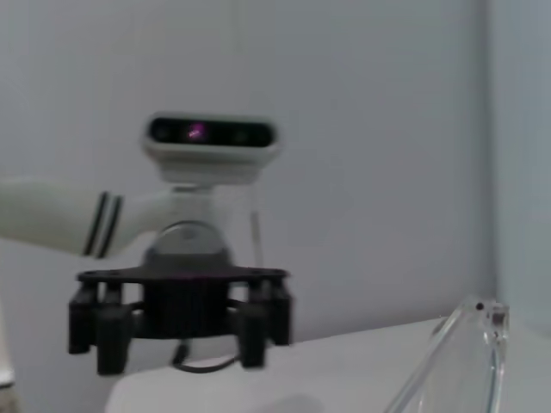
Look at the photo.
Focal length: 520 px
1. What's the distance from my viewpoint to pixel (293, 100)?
75.0 centimetres
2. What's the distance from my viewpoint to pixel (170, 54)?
72.1 centimetres
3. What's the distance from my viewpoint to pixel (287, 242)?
78.9 centimetres
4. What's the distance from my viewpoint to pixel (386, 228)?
80.3 centimetres
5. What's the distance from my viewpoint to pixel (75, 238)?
43.5 centimetres
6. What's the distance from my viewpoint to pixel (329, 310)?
81.6 centimetres
